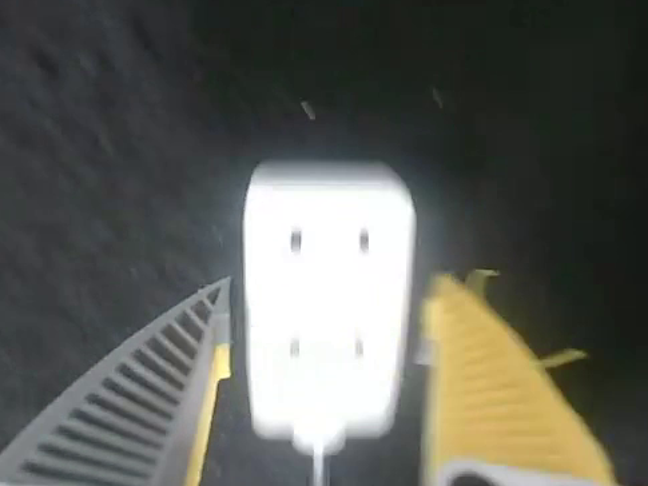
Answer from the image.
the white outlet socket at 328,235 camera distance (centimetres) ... 11
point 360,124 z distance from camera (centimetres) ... 14
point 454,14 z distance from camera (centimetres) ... 13
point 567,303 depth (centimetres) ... 17
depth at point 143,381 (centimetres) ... 10
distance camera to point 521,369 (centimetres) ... 10
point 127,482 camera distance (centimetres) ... 8
